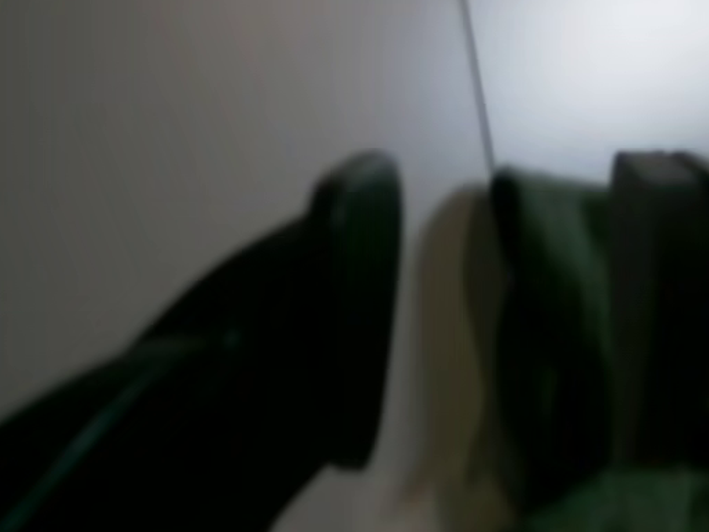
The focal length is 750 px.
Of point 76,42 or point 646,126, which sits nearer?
point 76,42

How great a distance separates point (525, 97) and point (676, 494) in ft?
0.473

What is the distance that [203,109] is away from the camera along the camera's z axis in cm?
19.3

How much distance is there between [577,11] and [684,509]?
0.598 feet

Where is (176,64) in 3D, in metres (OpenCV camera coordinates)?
(-0.040, -0.048, 0.191)

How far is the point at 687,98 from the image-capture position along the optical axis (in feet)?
0.973

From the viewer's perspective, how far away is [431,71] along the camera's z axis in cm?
22.9

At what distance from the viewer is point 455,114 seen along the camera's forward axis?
23.3 cm

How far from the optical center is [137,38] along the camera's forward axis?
7.38 inches

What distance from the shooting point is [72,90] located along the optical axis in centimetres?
17.9

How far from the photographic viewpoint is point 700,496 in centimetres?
24.5

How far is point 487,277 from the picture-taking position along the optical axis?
0.760 feet

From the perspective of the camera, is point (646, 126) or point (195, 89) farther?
point (646, 126)

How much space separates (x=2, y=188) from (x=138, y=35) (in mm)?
46

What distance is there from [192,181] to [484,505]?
122mm

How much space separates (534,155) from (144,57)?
0.123m

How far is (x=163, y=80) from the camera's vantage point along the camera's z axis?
189mm

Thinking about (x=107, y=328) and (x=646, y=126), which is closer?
(x=107, y=328)

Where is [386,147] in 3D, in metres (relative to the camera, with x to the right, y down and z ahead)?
(0.010, -0.034, 0.218)

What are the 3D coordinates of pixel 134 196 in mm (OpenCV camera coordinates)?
(-47, -16, 183)

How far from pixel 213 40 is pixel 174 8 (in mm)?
11
